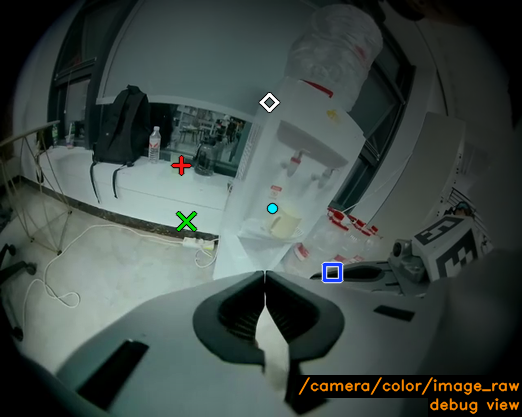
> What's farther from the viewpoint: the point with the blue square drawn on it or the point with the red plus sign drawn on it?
the point with the red plus sign drawn on it
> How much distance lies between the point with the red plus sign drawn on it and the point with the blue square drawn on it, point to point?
roughly 75.1cm
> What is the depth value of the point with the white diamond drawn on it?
roughly 24.0cm
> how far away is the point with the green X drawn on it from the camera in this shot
roughly 63.7cm
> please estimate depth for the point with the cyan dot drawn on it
roughly 39.1cm
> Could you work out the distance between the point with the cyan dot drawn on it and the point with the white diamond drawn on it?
roughly 29.4cm
